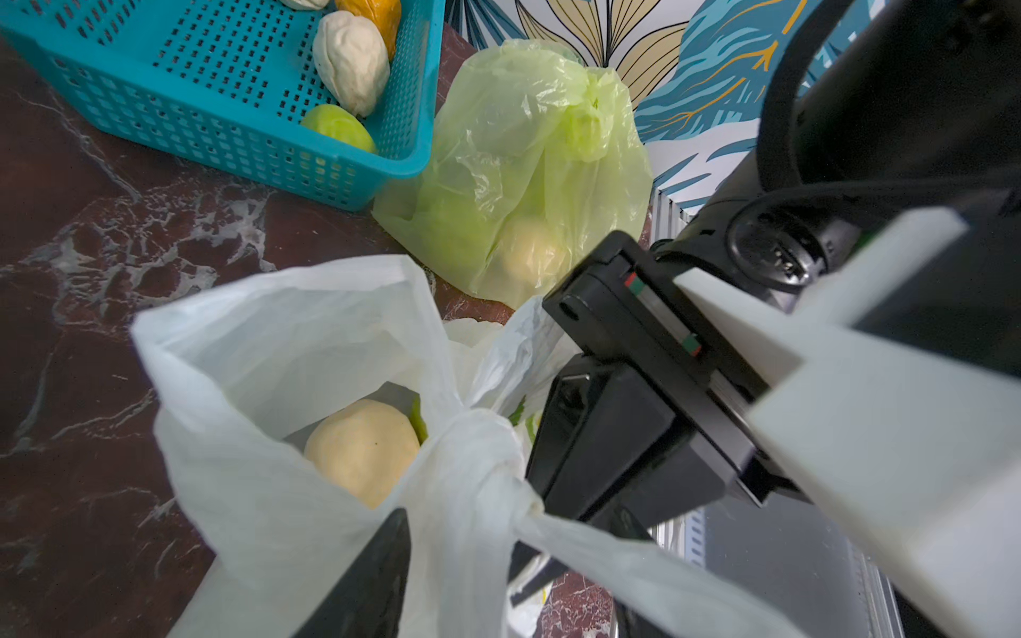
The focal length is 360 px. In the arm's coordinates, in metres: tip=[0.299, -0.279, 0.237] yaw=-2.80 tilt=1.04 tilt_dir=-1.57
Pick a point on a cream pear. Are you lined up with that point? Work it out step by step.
Cream pear: at (362, 450)
Spot straight below the gripper: (509, 519)
Error right in the image: about -0.017 m
Error up in the image: about 0.036 m
Image right, in the arm's axes = (cos(yaw), sin(yaw)) = (cos(-2.80), sin(-2.80)) = (-0.942, -0.335)
Image up, in the arm's axes = (-sin(yaw), cos(yaw)) = (0.335, -0.942)
Move = error right * image right + error up * image up = -0.017 * (-0.942, -0.335) + 0.036 * (0.335, -0.942) = (0.028, -0.028) m
Target = tip + move = (0.299, -0.279) + (0.028, -0.028) = (0.327, -0.307) m
Distance to move = sqrt(0.028^2 + (-0.028)^2) = 0.040 m
Lined up (within 0.02 m)? 0.040 >= 0.02, so no
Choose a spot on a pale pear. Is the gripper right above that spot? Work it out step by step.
Pale pear: at (530, 254)
Spot straight below the gripper: (509, 519)
Error right in the image: about 0.109 m
Error up in the image: about 0.221 m
Image right, in the arm's axes = (cos(yaw), sin(yaw)) = (cos(-2.80), sin(-2.80)) = (-0.942, -0.335)
Image up, in the arm's axes = (-sin(yaw), cos(yaw)) = (0.335, -0.942)
Move = error right * image right + error up * image up = 0.109 * (-0.942, -0.335) + 0.221 * (0.335, -0.942) = (-0.029, -0.245) m
Target = tip + move = (0.299, -0.279) + (-0.029, -0.245) = (0.270, -0.524) m
Distance to move = sqrt((-0.029)^2 + (-0.245)^2) = 0.247 m
Lined up (within 0.02 m)? 0.247 >= 0.02, so no
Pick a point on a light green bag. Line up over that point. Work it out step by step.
Light green bag: at (525, 182)
Spot straight below the gripper: (509, 519)
Error right in the image: about 0.072 m
Error up in the image: about 0.247 m
Image right, in the arm's axes = (cos(yaw), sin(yaw)) = (cos(-2.80), sin(-2.80)) = (-0.942, -0.335)
Image up, in the arm's axes = (-sin(yaw), cos(yaw)) = (0.335, -0.942)
Move = error right * image right + error up * image up = 0.072 * (-0.942, -0.335) + 0.247 * (0.335, -0.942) = (0.015, -0.257) m
Target = tip + move = (0.299, -0.279) + (0.015, -0.257) = (0.314, -0.536) m
Distance to move = sqrt(0.015^2 + (-0.257)^2) = 0.257 m
Already lined up (within 0.02 m)? 0.257 >= 0.02, so no
